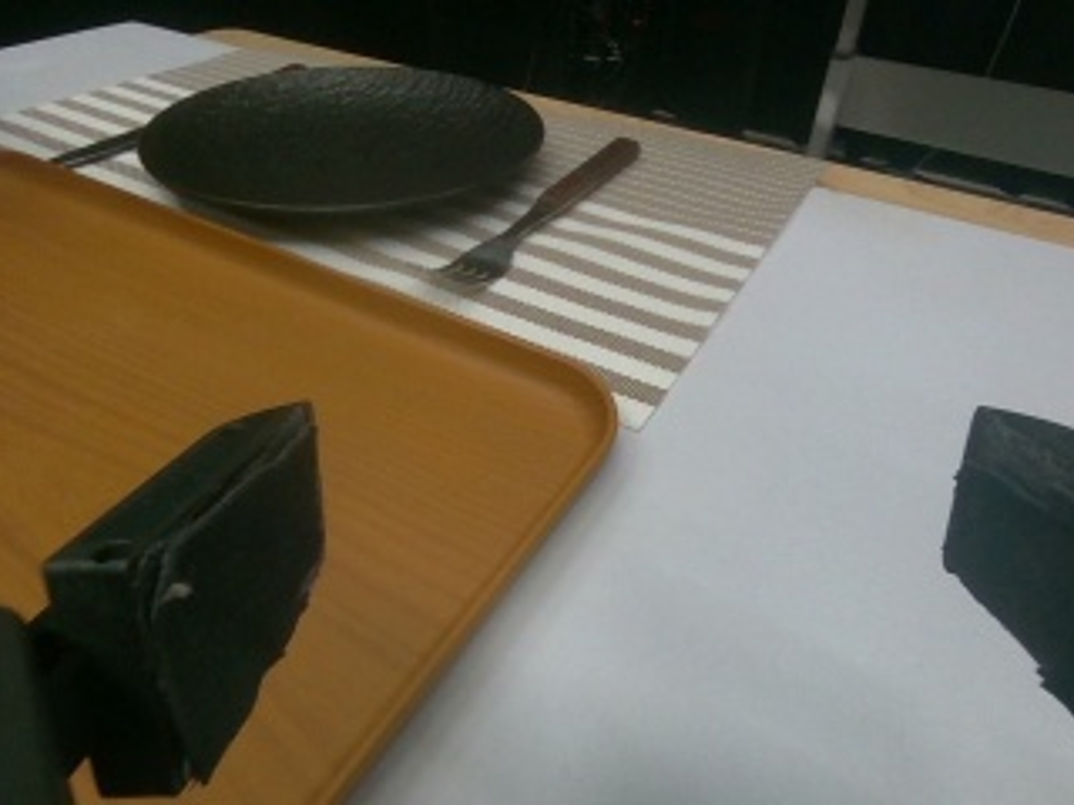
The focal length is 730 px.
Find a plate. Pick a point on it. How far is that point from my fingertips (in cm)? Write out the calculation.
Where the fingertips would meet: pixel (617, 444), depth ≈ 11.2 cm
Plate: pixel (327, 139), depth ≈ 41.3 cm
Forward = object depth - fingertip depth = 41.3 - 11.2 = 30.1 cm
Right of the fingertips ≈ -14.0 cm
Down from the fingertips ≈ -15.6 cm
Total distance = √(forward² + right² + down²) = √(30.1² + (-14.0)² + (-15.6)²) = 36.7 cm
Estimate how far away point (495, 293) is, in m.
0.310
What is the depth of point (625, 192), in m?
0.390
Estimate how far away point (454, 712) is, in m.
0.172
